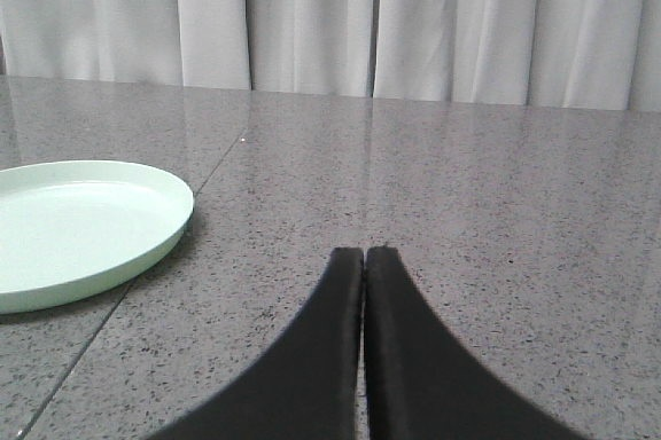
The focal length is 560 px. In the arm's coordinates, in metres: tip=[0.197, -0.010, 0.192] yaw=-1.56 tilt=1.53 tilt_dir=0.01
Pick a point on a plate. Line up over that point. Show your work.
Plate: pixel (80, 227)
Where the gripper would land: below the image
Offset right in the image ~ -0.154 m
Offset up in the image ~ 0.178 m
Image right, in the arm's axes = (cos(yaw), sin(yaw)) = (cos(-1.56), sin(-1.56)) = (0.011, -1.000)
Image up, in the arm's axes = (-sin(yaw), cos(yaw)) = (1.000, 0.011)
Move = offset right * image right + offset up * image up = -0.154 * (0.011, -1.000) + 0.178 * (1.000, 0.011) = (0.176, 0.156) m
Goal = tip + move = (0.197, -0.010) + (0.176, 0.156) = (0.373, 0.146) m
Length of the move = sqrt(0.176**2 + 0.156**2) = 0.235 m
Lined up before moving (within 0.02 m)? 0.235 >= 0.02, so no
